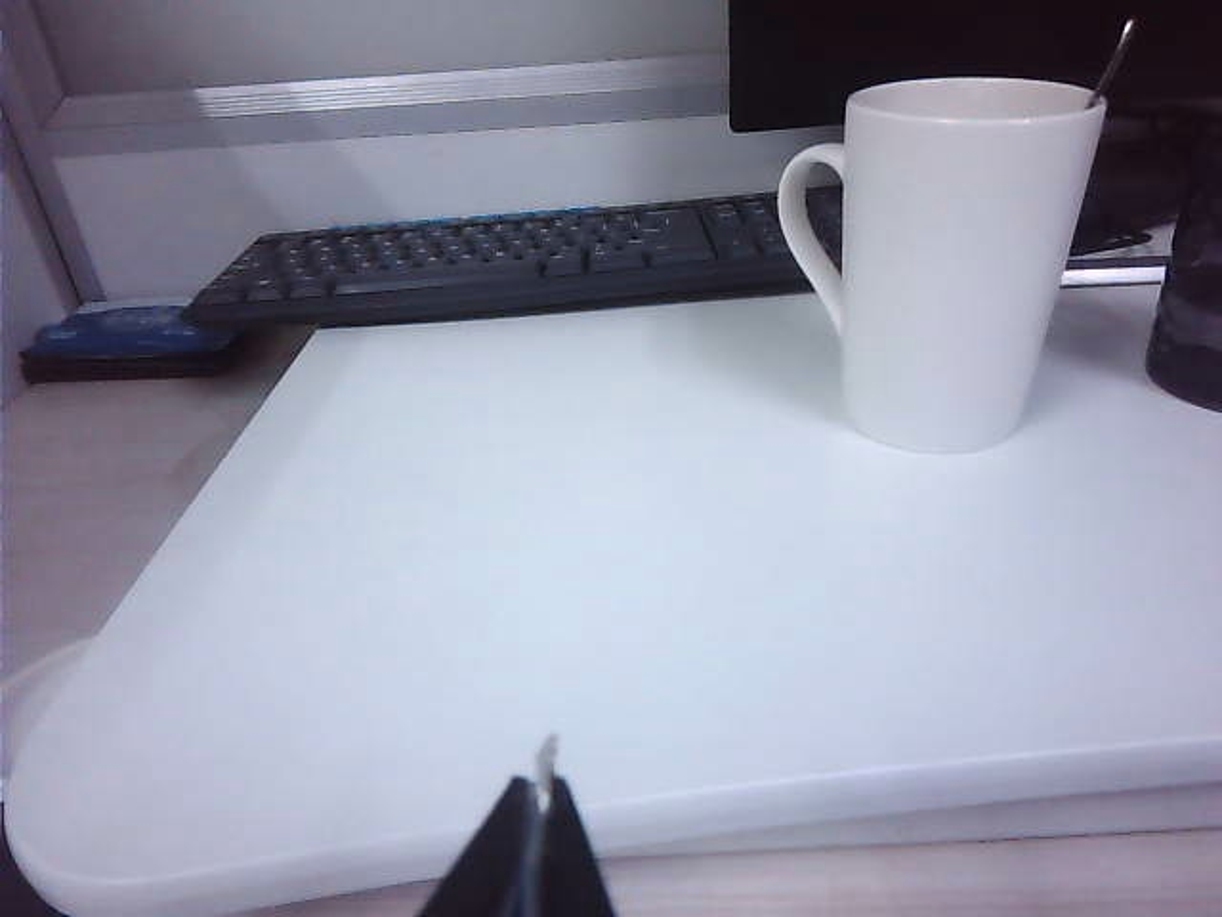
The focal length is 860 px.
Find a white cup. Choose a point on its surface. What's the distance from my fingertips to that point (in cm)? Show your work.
Where the fingertips would meet: pixel (542, 808), depth ≈ 9.5 cm
White cup: pixel (955, 268), depth ≈ 29.5 cm
Forward = object depth − fingertip depth = 29.5 − 9.5 = 20.0 cm
Right of the fingertips ≈ 12.1 cm
Down from the fingertips ≈ -10.3 cm
Straight-line distance = √(forward² + right² + down²) = √(20.0² + 12.1² + (-10.3)²) = 25.5 cm
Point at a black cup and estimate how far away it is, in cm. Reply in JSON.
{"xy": [1188, 287], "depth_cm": 34.6}
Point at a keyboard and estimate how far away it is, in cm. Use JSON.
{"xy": [518, 258], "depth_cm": 49.8}
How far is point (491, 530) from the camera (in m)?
0.311
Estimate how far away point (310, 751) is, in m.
0.232
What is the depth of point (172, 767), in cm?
22.9
